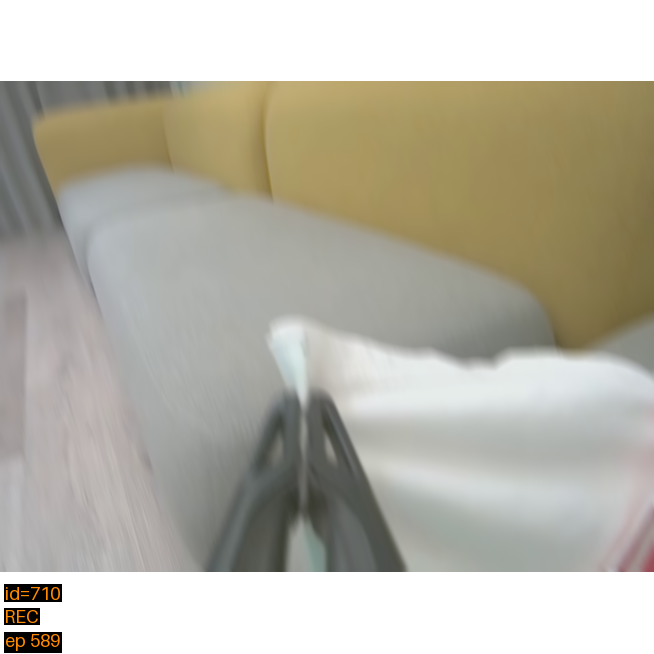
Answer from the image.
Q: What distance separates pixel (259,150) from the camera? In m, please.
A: About 1.43 metres.
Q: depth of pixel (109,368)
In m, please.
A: About 1.16 metres.
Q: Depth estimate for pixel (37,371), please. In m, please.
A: About 1.18 metres.
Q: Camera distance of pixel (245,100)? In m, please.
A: About 1.42 metres.
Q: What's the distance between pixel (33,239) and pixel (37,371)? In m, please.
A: About 1.77 metres.
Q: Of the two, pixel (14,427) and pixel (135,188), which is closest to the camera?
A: Pixel (14,427).
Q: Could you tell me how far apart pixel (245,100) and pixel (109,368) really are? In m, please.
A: About 0.94 metres.
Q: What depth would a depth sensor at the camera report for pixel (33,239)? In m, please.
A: About 2.52 metres.
